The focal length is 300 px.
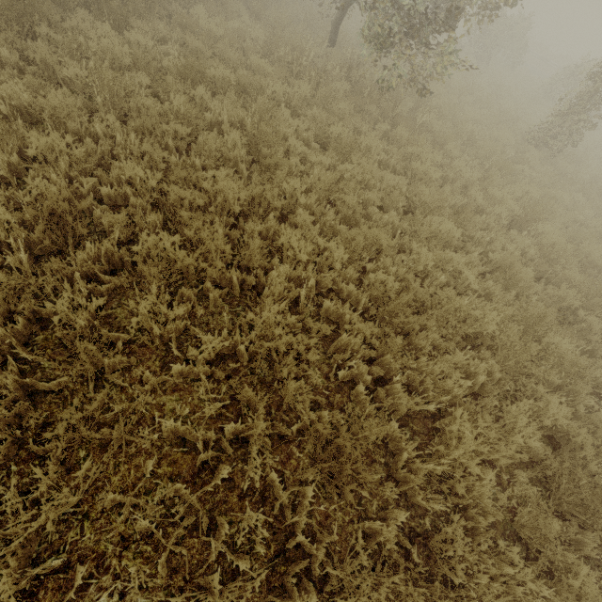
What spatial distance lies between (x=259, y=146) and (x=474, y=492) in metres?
6.01

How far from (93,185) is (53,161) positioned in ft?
1.70

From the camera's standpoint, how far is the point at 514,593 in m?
2.64

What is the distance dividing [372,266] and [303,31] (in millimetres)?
11253

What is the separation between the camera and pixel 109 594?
6.94 ft

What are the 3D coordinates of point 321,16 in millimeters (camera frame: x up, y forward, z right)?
(12178, 12883, 866)

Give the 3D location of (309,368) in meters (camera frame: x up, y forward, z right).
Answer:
(-0.81, 3.61, 0.11)

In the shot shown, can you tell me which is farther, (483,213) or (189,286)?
(483,213)

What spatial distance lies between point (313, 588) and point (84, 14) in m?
10.3

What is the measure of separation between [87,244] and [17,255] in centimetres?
65

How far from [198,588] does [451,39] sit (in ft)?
34.7

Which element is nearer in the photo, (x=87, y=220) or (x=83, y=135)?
(x=87, y=220)

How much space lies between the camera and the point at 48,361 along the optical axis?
2.82 metres

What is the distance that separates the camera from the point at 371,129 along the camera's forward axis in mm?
7469

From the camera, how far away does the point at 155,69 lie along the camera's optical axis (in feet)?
19.5

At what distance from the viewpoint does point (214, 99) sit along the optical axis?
609cm

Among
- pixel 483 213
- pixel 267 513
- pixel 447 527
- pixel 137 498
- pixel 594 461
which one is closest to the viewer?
pixel 137 498

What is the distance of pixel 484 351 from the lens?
4691 millimetres

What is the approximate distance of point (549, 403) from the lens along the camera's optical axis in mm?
3852

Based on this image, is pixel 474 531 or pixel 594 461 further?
pixel 594 461

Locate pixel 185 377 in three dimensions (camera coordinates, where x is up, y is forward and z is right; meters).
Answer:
(-0.79, 3.11, -1.19)

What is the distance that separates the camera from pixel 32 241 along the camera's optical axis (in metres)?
3.21

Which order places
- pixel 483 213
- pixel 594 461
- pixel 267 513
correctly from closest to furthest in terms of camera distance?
pixel 267 513 → pixel 594 461 → pixel 483 213
